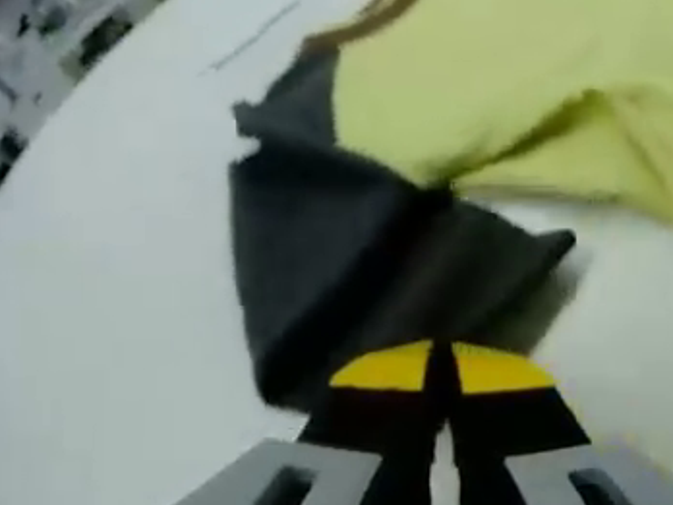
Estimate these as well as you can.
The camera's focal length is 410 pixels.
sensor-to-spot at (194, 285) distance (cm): 24.4
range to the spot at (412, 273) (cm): 17.5
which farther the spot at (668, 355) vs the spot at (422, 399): spot at (668, 355)
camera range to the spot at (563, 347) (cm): 13.3
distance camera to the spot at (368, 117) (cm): 23.6
